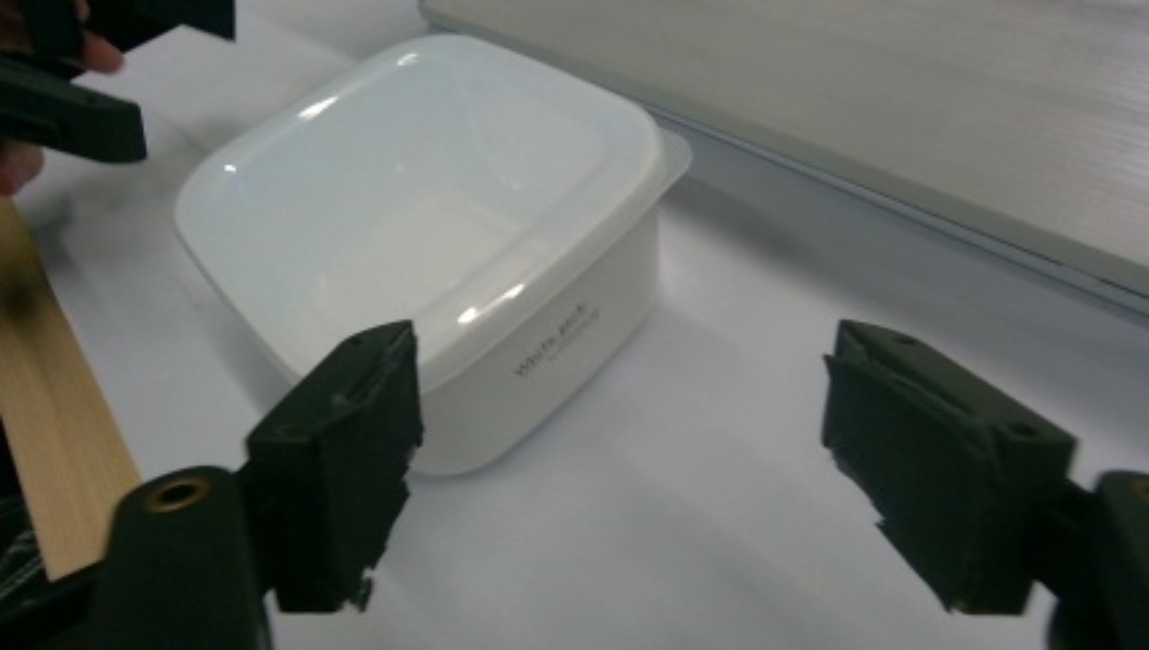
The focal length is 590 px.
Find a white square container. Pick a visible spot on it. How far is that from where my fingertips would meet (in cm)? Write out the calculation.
Where the fingertips would meet: at (620, 358), depth ≈ 11.2 cm
White square container: at (432, 161), depth ≈ 16.7 cm
Ahead = object depth - fingertip depth = 16.7 - 11.2 = 5.5 cm
Right of the fingertips ≈ -4.9 cm
Down from the fingertips ≈ -5.3 cm
Straight-line distance = sqrt(ahead^2 + right^2 + down^2) = sqrt(5.5^2 + (-4.9)^2 + (-5.3)^2) = 9.1 cm
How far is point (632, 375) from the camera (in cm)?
18.6
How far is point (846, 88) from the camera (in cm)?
22.7
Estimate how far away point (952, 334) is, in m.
0.175
